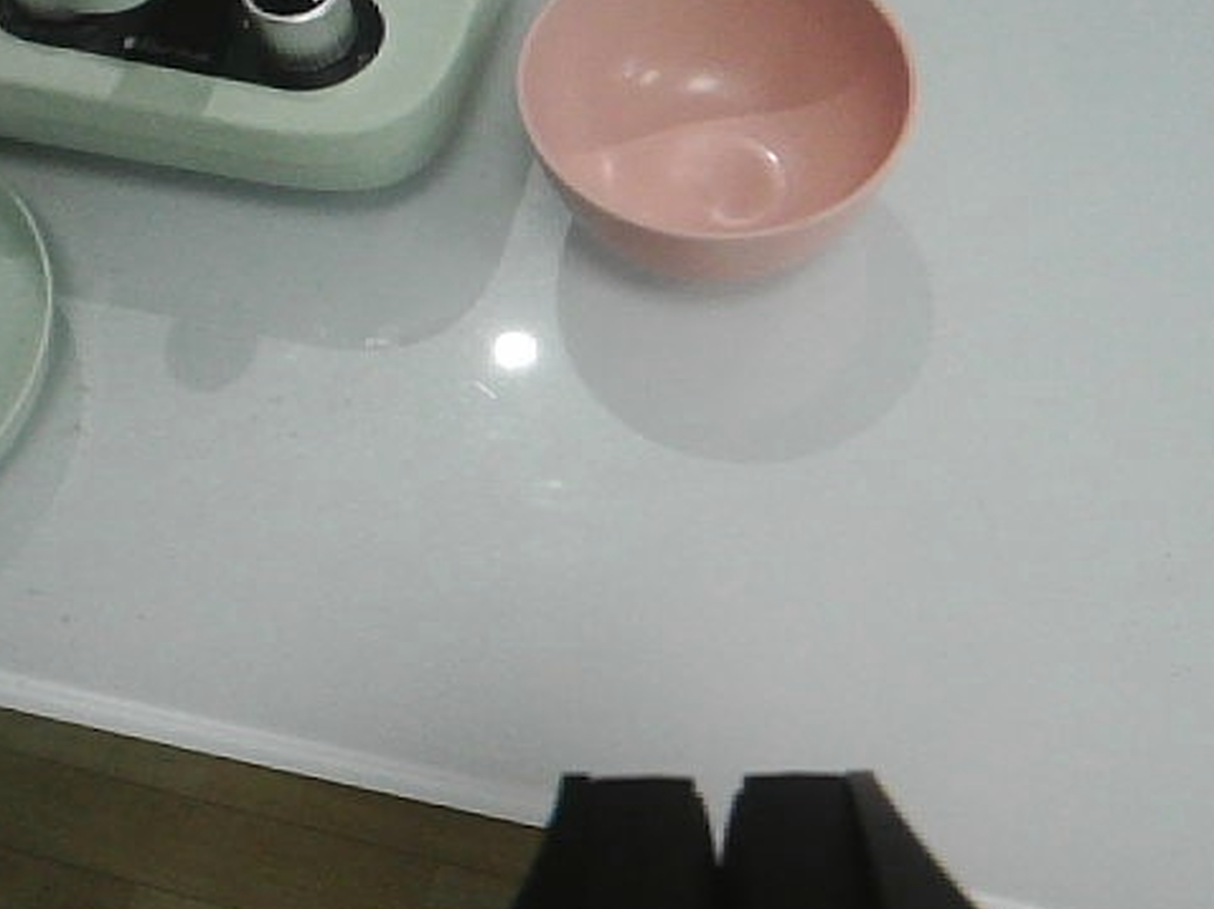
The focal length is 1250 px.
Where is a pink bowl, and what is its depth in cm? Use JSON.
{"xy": [717, 97], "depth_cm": 46.3}
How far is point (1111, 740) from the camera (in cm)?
38.6
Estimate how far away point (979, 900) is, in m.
0.363
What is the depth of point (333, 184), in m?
0.428
